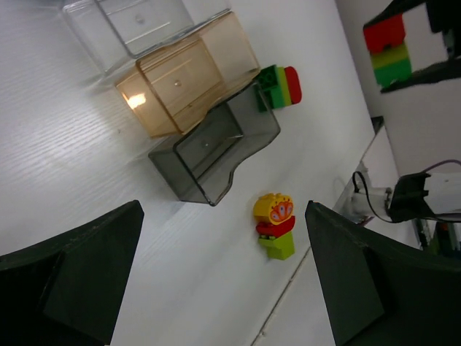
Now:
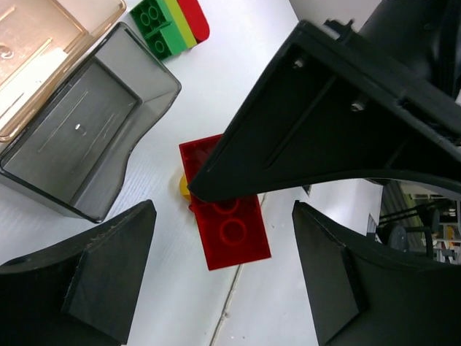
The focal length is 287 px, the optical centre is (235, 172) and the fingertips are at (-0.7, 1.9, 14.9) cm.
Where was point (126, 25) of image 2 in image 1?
[257, 83]
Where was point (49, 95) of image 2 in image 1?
[205, 115]
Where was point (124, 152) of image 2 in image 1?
[231, 166]
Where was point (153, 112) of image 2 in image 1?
[253, 144]
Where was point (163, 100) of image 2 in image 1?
[264, 137]
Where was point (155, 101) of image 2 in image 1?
[256, 138]
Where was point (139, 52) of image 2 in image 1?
[259, 101]
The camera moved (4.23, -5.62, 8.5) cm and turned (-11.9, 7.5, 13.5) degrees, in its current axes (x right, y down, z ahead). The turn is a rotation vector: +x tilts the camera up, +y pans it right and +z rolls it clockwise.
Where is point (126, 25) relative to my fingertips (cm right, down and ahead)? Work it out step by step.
In image 1: (257, 83)
Lens distortion: small
Without the rotation = (257, 83) rotated by (11.9, -7.5, -13.5) degrees = (189, 14)
Parallax in x = 189 − 126 = 63 px
Pixels from centre = 189 − 235 = -46 px
Depth = (focal length × move right − pixels from centre × move ahead) / parallax = (287 × 4.23 − (-46) × 8.5) / 63 = (1214.01 − (-391)) / 63 = 1605.01 / 63 = 25.5 cm
Right of the camera ≈ -9.8 cm
Down from the camera ≈ -13.2 cm
From the fingertips = (right, down, depth) − fingertips = (-9.8, -13.2, 25.5) − (-0.7, 1.9, 14.9) = (-9.1, -15.1, 10.6) cm
Between the fingers? no
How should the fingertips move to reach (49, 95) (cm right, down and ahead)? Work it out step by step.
In image 1: (205, 115)
Lens distortion: small
Without the rotation = (205, 115) rotated by (11.9, -7.5, -13.5) degrees = (142, 62)
Parallax in x = 142 − 49 = 93 px
Pixels from centre = 142 − 235 = -93 px
Depth = (focal length × move right − pixels from centre × move ahead) / parallax = (287 × 4.23 − (-93) × 8.5) / 93 = (1214.01 − (-790.5)) / 93 = 2004.51 / 93 = 21.6 cm
Right of the camera ≈ -14.2 cm
Down from the camera ≈ -5.8 cm
From the fingertips = (right, down, depth) − fingertips = (-14.2, -5.8, 21.6) − (-0.7, 1.9, 14.9) = (-13.5, -7.7, 6.7) cm
Between the fingers? no
